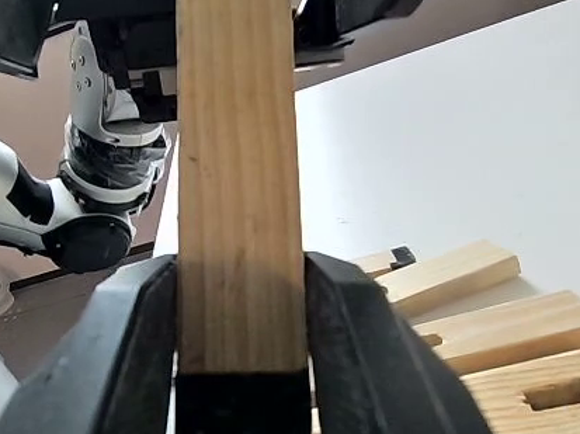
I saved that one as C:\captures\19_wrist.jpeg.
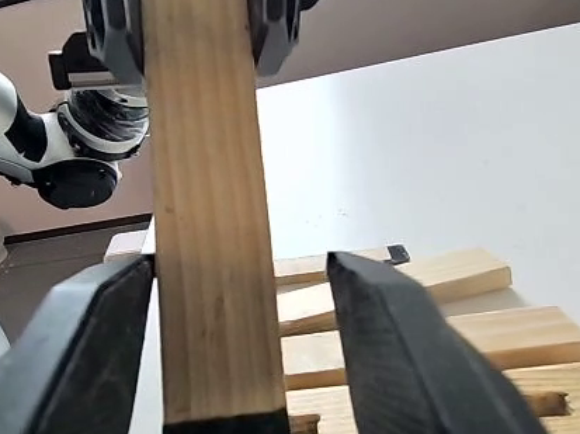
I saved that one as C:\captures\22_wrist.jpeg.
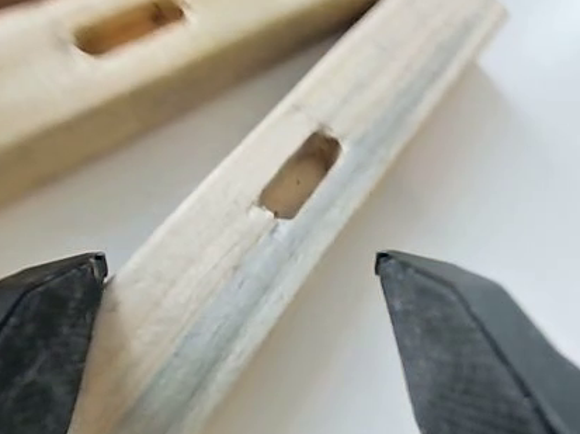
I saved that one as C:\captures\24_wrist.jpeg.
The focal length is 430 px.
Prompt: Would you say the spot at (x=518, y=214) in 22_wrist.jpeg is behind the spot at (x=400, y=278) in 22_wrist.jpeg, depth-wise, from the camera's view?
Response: Yes.

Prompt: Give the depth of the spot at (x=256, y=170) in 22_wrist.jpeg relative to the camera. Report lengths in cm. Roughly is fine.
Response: It's roughly 11 centimetres from the lens.

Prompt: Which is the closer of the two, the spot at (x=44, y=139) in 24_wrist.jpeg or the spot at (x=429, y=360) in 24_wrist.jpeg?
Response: The spot at (x=429, y=360) in 24_wrist.jpeg, it seems.

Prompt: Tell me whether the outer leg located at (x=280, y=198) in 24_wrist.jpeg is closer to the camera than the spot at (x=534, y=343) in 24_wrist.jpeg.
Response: No.

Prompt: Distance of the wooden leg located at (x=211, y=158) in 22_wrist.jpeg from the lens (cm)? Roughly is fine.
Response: It's 11 centimetres away.

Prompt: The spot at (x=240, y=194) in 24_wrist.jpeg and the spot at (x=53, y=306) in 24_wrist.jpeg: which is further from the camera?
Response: The spot at (x=240, y=194) in 24_wrist.jpeg, I'd say.

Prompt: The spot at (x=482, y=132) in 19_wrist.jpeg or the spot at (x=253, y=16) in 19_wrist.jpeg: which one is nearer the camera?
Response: The closer one is the spot at (x=253, y=16) in 19_wrist.jpeg.

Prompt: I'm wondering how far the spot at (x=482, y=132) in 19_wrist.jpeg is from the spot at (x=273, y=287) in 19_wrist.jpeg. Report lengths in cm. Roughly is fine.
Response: Best guess: 50 centimetres.

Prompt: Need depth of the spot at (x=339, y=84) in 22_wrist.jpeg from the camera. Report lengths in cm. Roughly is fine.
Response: It's about 75 centimetres away.

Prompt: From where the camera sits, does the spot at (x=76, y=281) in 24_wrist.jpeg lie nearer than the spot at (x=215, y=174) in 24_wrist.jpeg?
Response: Yes.

